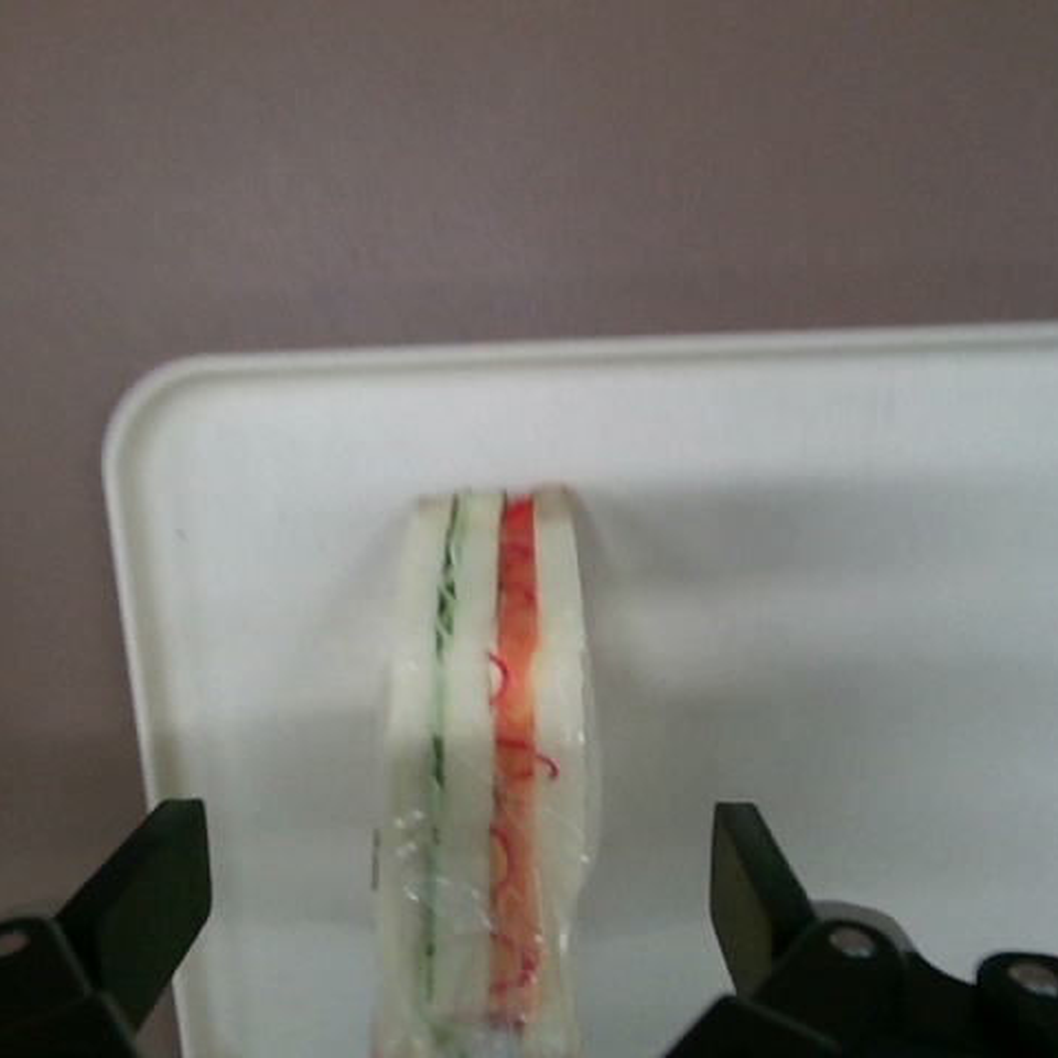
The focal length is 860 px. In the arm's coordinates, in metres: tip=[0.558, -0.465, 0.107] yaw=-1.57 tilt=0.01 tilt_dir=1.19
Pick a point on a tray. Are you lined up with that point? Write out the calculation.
Tray: at (909, 571)
Where the gripper would land: (477, 750)
Error right in the picture ≈ 0.129 m
Error up in the picture ≈ 0.025 m
Picture right, in the arm's axes = (cos(yaw), sin(yaw)) = (cos(-1.57), sin(-1.57)) = (0.001, -1.000)
Picture up, in the arm's axes = (-sin(yaw), cos(yaw)) = (1.000, 0.001)
Move = error right · picture right + error up · picture up = 0.129 · (0.001, -1.000) + 0.025 · (1.000, 0.001) = (0.025, -0.129) m
Target = tip + move = (0.558, -0.465) + (0.025, -0.129) = (0.583, -0.594) m
Length of the move = √(0.025² + (-0.129)²) = 0.131 m
Lined up (within 0.02 m)? 0.131 ≥ 0.02, so no
